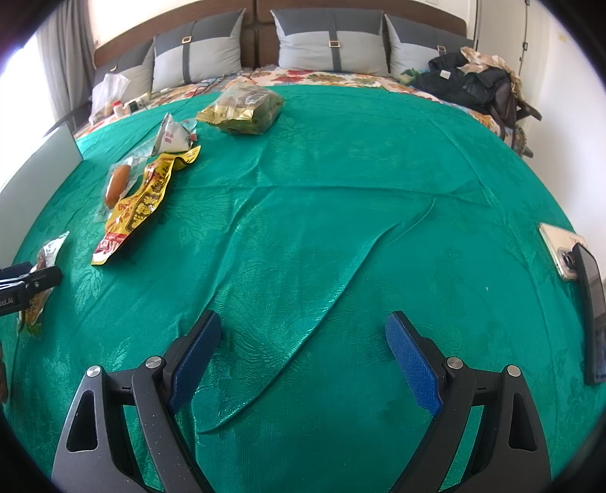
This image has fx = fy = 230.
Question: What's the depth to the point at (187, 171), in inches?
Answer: 8.1 in

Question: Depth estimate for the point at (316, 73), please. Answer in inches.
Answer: 32.9 in

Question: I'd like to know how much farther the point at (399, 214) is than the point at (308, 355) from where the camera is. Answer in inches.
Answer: 2.2 in

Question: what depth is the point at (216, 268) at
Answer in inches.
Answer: 5.4 in

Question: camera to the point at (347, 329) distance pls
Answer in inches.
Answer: 4.4 in

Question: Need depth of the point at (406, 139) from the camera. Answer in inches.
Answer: 9.5 in

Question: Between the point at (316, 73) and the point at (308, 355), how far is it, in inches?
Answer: 44.4 in

